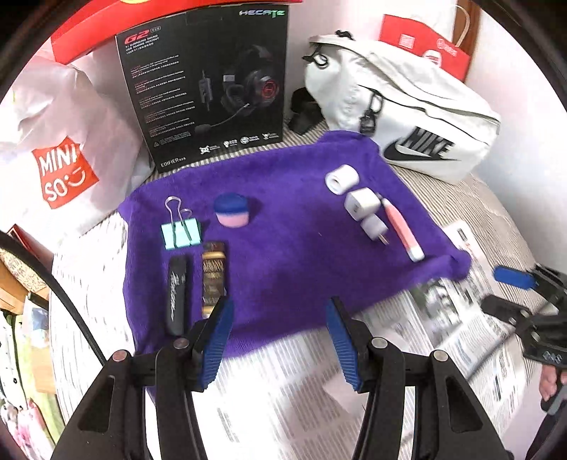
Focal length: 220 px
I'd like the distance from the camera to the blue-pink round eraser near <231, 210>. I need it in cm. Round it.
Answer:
21 cm
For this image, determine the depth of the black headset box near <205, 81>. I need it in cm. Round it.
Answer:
20 cm
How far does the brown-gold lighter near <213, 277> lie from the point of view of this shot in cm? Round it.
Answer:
20 cm
